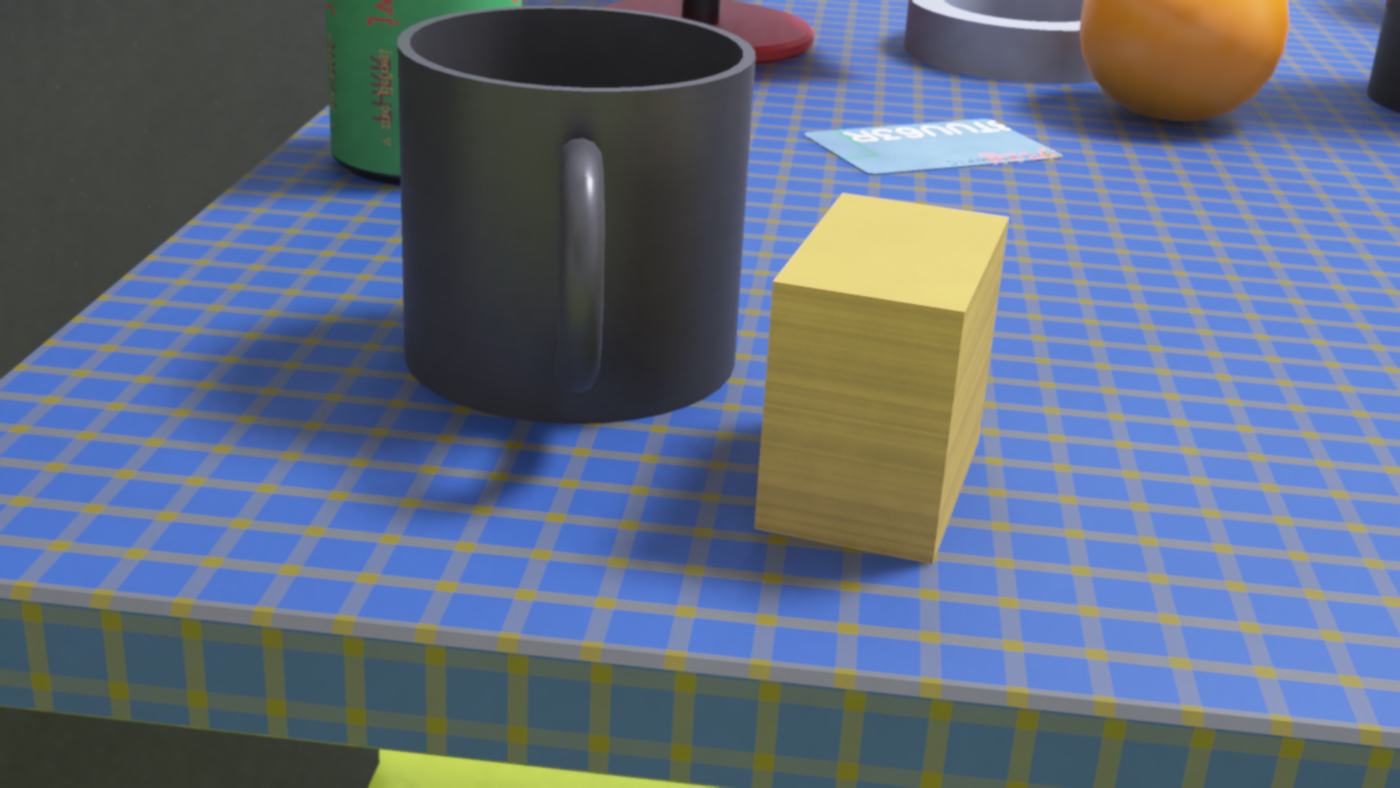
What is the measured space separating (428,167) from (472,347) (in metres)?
0.045

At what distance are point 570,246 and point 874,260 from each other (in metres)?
0.065

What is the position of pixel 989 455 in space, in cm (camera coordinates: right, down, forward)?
(7.0, 1.5, 41.4)

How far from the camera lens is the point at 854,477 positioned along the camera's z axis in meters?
0.362

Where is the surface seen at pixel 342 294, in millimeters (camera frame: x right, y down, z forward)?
(-102, -28, 486)

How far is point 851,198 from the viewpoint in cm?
40.3

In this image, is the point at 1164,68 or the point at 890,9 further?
the point at 890,9

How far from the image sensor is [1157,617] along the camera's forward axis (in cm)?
35.0

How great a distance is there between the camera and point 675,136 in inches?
15.55

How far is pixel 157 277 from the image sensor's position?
49.0 cm

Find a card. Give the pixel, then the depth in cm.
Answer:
(930, 146), 65.2 cm

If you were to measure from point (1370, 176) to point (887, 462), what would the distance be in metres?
0.376

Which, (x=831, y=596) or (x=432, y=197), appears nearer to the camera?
(x=831, y=596)

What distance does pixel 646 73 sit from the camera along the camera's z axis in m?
0.464

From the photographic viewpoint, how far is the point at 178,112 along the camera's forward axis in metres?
0.841

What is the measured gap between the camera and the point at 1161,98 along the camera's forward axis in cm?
68.1

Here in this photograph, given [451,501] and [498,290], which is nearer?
[451,501]

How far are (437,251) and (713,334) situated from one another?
0.072 m
